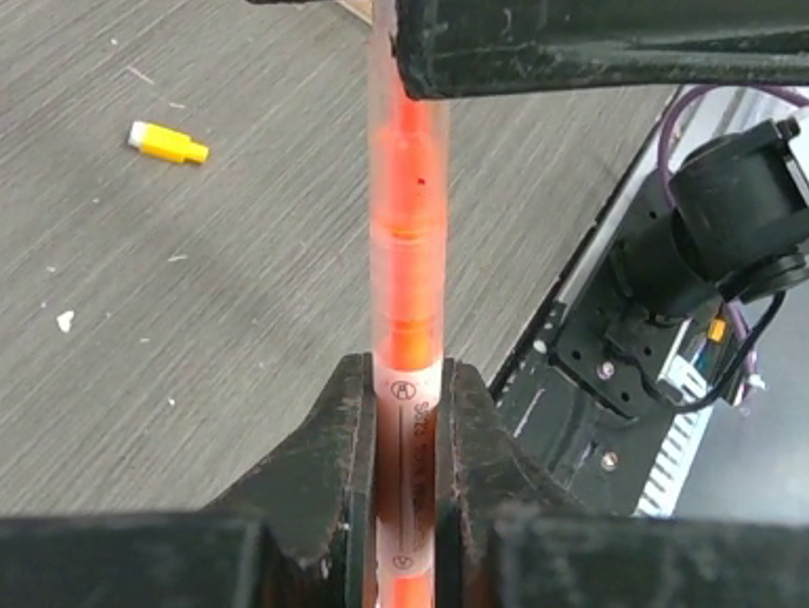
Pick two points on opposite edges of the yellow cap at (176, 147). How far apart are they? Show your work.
Physical size ≈ 4.2 cm
Opposite edges: (130, 132), (208, 158)
Apparent size = sqrt((208 - 130)^2 + (158 - 132)^2) = 82 px
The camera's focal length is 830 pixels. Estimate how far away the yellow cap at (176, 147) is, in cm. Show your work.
Distance = focal length * physical size / apparent size = 830 * 4.2 / 82 = 42.5 cm
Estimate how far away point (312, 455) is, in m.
0.097
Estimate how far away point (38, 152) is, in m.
0.420
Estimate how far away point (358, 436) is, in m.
0.104
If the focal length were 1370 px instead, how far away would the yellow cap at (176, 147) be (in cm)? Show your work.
Distance = focal length * physical size / apparent size = 1370 * 4.2 / 82 = 70.2 cm
